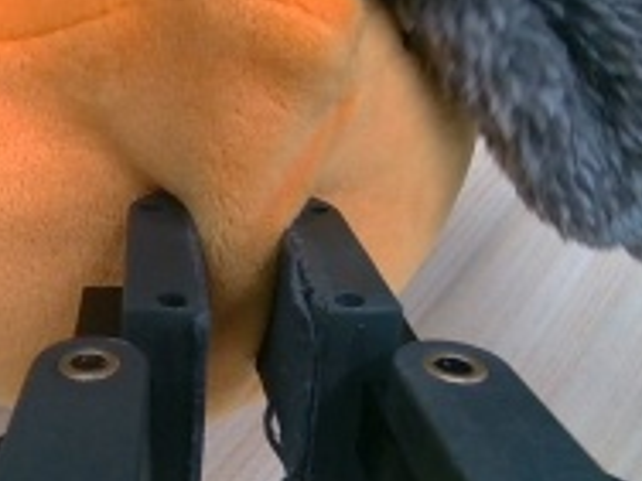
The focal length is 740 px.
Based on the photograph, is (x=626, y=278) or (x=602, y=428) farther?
(x=626, y=278)

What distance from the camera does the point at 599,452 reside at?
0.21 m

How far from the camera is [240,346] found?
0.10 m

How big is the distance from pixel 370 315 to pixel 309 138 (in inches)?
0.90

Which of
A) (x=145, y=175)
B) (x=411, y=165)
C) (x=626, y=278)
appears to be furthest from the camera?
(x=626, y=278)

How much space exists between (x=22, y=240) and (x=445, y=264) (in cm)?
16.1

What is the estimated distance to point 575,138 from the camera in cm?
12.2

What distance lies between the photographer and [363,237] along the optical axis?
0.11 meters

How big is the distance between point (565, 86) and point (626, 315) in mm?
146

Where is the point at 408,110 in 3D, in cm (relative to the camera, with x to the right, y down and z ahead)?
(1.1, -1.7, 10.3)

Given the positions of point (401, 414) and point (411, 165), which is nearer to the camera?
point (401, 414)

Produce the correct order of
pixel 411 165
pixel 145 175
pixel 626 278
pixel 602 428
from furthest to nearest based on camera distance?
pixel 626 278 > pixel 602 428 > pixel 411 165 > pixel 145 175

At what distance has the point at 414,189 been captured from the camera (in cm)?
11.7

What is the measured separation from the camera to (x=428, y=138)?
11.0 cm

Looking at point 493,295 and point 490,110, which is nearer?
point 490,110

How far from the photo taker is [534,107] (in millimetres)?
117

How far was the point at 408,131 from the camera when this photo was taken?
4.15 inches

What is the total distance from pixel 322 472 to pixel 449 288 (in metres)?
0.15

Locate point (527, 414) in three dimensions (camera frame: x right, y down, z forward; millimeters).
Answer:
(17, 15, 69)

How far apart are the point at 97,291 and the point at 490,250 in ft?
0.57

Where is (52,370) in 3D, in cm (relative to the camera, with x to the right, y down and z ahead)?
(-2.5, 1.2, 6.6)

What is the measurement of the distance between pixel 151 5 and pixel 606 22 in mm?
70

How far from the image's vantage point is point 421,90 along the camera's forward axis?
0.10 m
